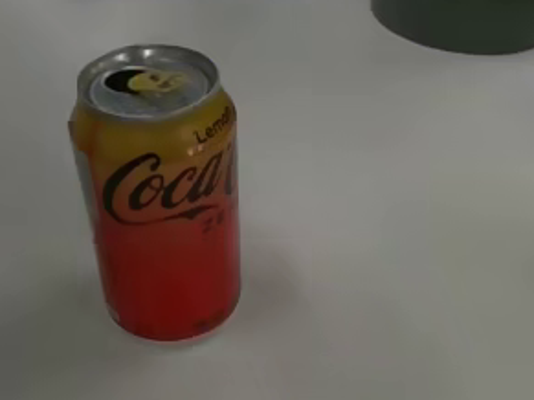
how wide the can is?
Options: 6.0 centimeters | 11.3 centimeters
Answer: 6.0 centimeters
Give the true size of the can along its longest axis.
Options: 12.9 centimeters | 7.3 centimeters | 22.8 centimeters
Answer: 12.9 centimeters
